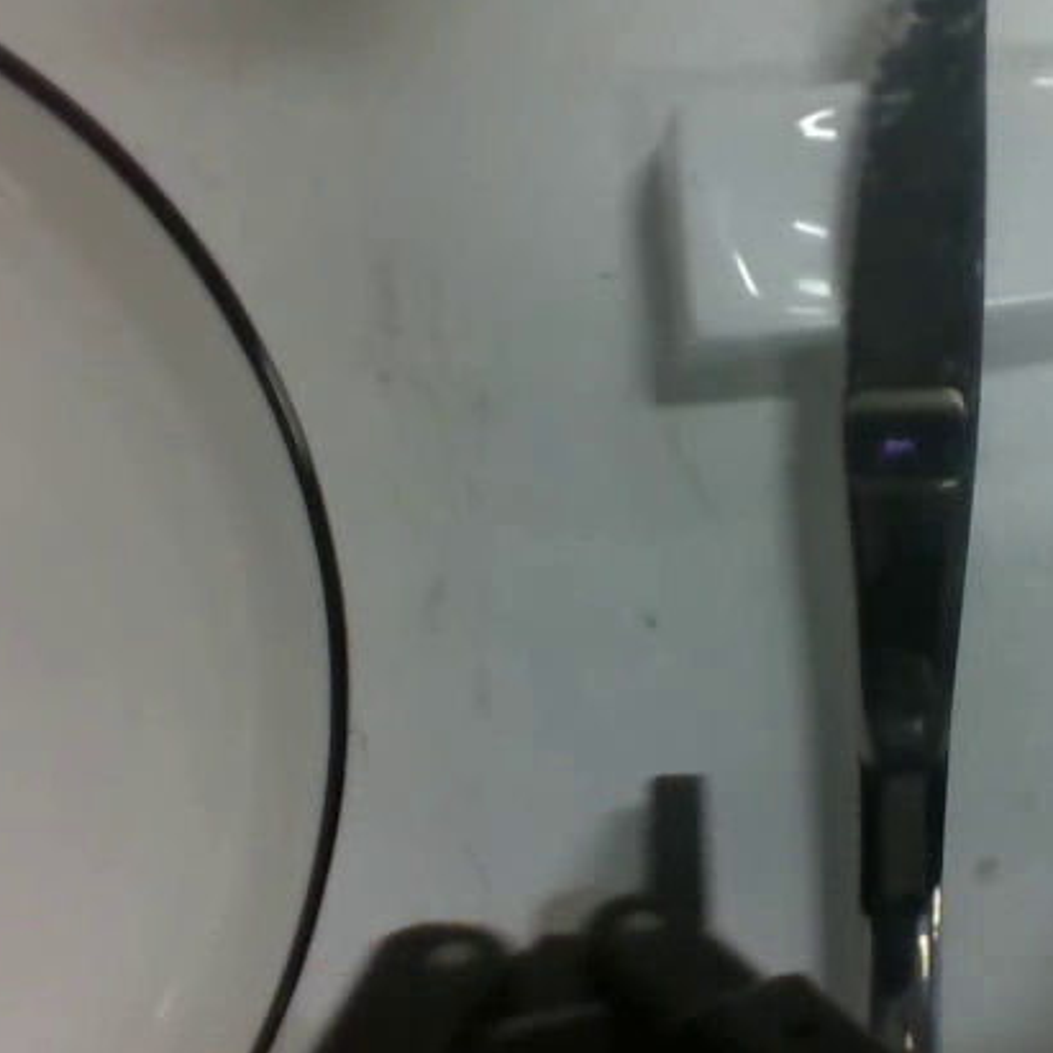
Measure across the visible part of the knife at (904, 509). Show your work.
Real span ~ 1.5 cm
Edge pixels: (849, 507), (969, 512)
Span in pixels = sqrt((969 - 849)**2 + (512 - 507)**2) = 120 px
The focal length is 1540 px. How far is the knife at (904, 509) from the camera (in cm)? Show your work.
Distance from the camera = focal length * real span / span in pixels = 1540 * 1.5 / 120 = 19.2 cm
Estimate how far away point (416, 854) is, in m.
0.208
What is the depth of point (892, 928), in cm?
20.4
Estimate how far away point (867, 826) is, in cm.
20.4
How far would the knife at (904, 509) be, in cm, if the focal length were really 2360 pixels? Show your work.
Distance from the camera = focal length * real span / span in pixels = 2360 * 1.5 / 120 = 29.5 cm
